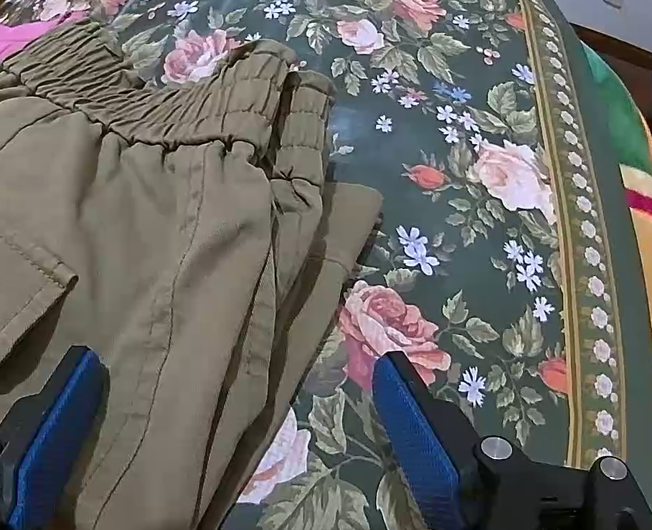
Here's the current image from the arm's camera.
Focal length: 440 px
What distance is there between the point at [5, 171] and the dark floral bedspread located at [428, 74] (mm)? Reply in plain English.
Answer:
Around 260 millimeters.
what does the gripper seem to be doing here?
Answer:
it looks like it's handling or folding a piece of clothing.
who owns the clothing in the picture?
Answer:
can't tell from the photo
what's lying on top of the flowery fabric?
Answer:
a pair of olive-brown pants is lying on the flowery fabric.
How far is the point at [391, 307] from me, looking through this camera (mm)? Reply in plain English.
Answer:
Estimated at 179 millimeters.
